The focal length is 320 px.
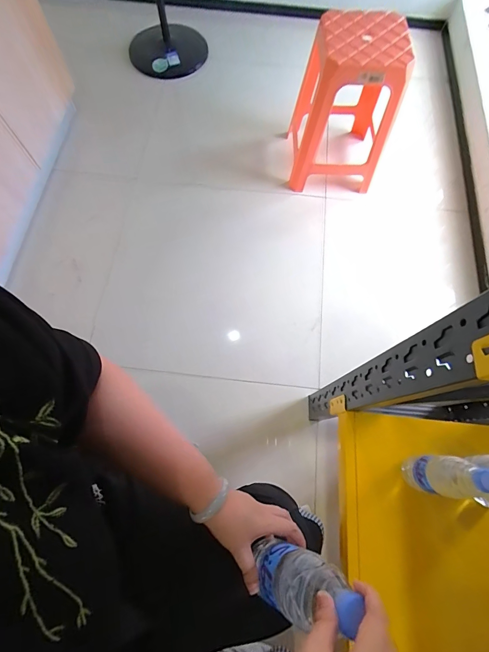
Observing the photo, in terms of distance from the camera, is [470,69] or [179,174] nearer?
[179,174]

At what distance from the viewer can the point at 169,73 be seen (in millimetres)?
1291

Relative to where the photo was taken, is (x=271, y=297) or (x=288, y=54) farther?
(x=271, y=297)

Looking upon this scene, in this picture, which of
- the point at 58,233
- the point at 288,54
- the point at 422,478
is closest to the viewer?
the point at 422,478

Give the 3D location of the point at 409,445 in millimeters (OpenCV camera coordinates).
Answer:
(340, 245, 663)

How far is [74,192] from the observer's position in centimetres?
125.0

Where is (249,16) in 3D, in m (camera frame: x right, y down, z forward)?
(0.015, -0.939, 0.969)

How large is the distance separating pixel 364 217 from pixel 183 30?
0.974 m

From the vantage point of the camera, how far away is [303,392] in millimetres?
1085

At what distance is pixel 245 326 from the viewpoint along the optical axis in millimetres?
1598

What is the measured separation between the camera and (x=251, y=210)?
1.391 m

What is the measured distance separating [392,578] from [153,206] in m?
1.400

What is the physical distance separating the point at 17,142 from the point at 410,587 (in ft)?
6.780

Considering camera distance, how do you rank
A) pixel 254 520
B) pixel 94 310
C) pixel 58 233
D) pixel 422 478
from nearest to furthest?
pixel 254 520 → pixel 422 478 → pixel 58 233 → pixel 94 310

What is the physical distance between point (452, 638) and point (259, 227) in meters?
1.331

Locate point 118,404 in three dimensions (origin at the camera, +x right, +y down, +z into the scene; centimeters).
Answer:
(-13.6, 8.5, 35.1)

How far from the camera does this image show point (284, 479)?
101.2 cm

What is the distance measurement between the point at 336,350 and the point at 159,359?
90.6cm

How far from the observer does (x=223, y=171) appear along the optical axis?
4.483 ft

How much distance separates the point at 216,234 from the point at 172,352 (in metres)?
0.606

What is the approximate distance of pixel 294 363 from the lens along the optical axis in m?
1.587

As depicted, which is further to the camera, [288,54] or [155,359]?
[155,359]

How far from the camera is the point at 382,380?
0.532 metres
